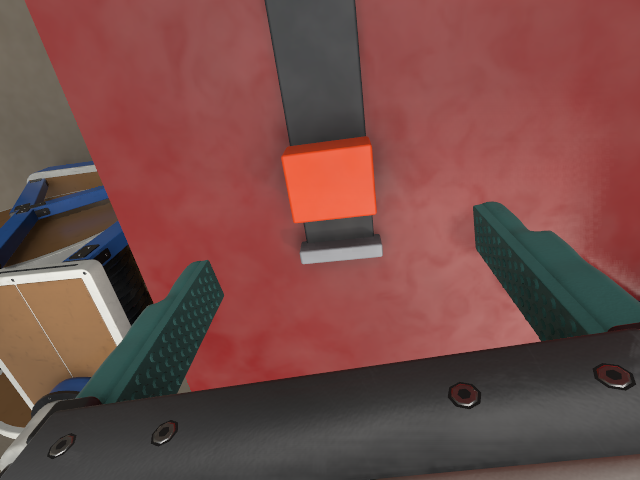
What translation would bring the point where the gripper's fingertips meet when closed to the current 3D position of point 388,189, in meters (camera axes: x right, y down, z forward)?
(0.044, -0.044, 0.121)

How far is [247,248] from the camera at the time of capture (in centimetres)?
30.2

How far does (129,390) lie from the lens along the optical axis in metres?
0.097

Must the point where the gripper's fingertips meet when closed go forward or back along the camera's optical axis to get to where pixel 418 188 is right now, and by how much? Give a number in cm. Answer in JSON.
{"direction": "forward", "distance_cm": 11.9}

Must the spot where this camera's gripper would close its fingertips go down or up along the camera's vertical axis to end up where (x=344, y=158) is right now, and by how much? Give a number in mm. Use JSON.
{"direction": "up", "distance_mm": 57}

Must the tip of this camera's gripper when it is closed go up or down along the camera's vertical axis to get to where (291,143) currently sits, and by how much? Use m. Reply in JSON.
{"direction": "up", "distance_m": 0.075}

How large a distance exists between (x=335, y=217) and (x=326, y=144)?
0.160ft

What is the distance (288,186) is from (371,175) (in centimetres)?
5.4

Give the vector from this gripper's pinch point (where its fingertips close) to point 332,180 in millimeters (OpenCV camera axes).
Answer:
(0, -44, 80)

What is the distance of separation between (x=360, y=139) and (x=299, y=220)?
68 millimetres

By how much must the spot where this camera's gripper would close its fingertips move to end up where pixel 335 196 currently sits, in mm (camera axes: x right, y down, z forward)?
(2, -35, 85)

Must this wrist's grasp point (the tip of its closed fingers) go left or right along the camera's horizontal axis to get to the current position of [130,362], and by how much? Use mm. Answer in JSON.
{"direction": "left", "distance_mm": 63}

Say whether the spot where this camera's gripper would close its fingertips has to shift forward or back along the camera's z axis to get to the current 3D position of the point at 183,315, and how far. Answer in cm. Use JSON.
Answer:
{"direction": "back", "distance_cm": 2.5}

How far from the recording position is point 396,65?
234mm

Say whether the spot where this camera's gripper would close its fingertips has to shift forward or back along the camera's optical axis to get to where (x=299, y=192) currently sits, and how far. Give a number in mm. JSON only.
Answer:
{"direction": "forward", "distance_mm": 85}

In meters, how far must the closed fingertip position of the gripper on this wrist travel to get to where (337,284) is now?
0.166

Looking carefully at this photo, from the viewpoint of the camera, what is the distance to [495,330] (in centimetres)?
32.9

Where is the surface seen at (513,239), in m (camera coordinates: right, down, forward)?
(0.060, 0.000, 0.112)

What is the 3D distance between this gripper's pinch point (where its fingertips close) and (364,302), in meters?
0.180

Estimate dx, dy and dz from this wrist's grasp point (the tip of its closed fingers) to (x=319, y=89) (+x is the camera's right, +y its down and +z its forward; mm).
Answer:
(-8, -106, 87)
